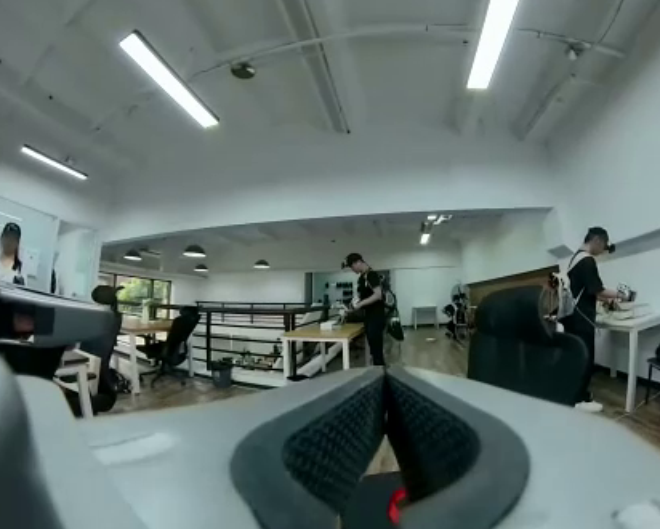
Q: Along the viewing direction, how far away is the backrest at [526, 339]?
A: 0.55 meters
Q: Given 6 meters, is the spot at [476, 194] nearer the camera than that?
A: yes
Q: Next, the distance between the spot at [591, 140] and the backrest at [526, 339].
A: 2.78 meters
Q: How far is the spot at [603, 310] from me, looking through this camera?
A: 1.42 meters
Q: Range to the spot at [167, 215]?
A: 3.91 meters
